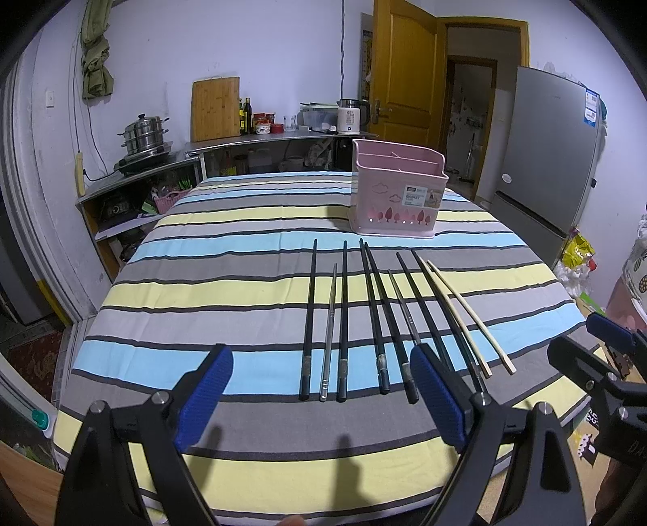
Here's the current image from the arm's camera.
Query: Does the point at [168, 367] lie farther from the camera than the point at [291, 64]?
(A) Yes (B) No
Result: B
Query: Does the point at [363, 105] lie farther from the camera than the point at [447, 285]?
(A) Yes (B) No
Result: A
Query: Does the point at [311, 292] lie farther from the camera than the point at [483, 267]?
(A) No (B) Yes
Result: A
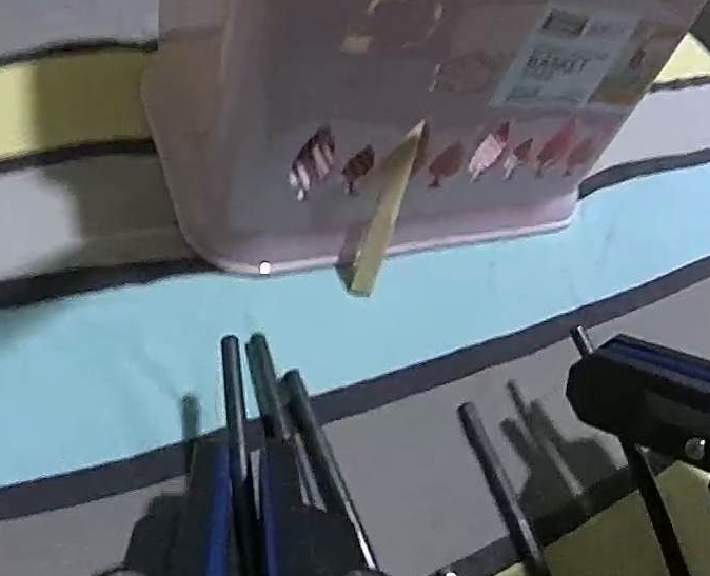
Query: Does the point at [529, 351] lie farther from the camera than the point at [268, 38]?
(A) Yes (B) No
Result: A
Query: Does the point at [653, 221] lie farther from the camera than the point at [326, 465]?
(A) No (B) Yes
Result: B
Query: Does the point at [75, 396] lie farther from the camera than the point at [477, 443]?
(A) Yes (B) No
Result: B
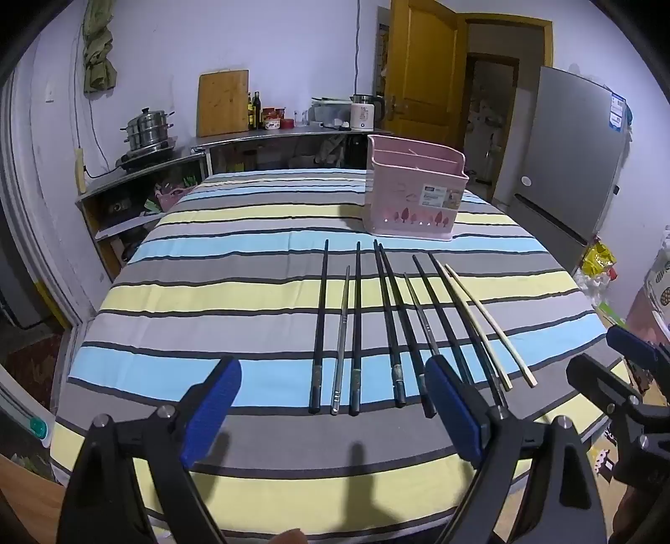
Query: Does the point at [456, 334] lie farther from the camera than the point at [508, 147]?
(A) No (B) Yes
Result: A
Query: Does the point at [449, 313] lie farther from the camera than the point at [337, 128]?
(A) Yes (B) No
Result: B
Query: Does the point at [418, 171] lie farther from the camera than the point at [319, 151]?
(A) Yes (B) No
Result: B
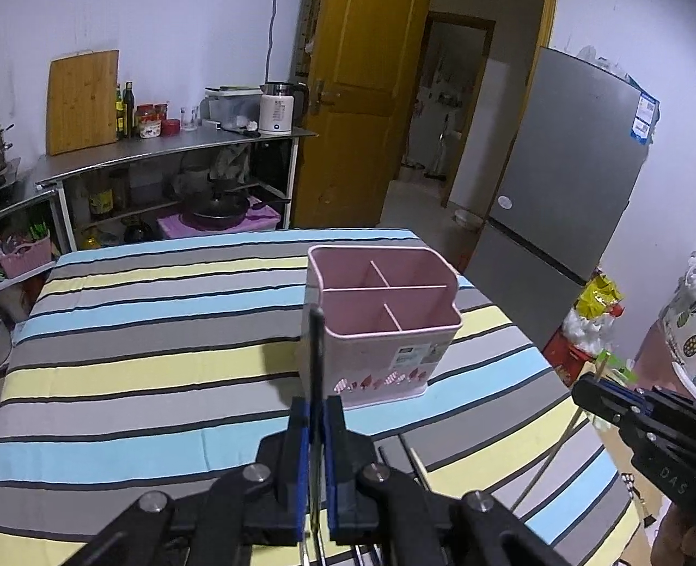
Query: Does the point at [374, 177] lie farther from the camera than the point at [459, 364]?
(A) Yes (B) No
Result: A
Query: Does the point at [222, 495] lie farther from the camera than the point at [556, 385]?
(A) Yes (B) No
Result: B
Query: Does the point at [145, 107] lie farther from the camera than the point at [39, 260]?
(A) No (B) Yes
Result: B
